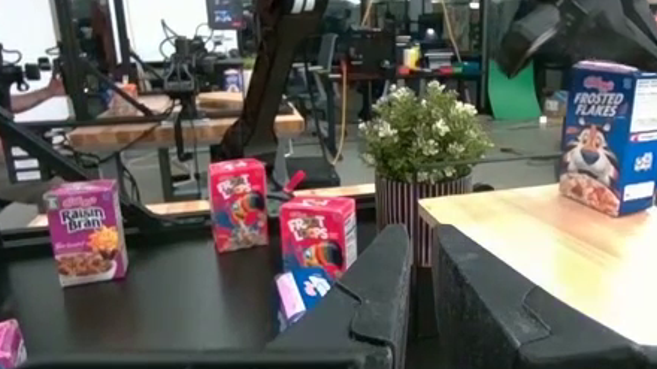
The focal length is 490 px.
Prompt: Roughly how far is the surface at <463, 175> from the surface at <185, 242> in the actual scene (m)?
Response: 0.420 m

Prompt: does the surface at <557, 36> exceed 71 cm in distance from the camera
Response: no

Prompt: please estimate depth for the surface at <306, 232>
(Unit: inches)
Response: 20.8 in

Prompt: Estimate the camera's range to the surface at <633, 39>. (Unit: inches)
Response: 13.1 in

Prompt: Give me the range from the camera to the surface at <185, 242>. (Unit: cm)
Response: 75.8 cm

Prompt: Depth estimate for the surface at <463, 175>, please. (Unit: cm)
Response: 59.9 cm

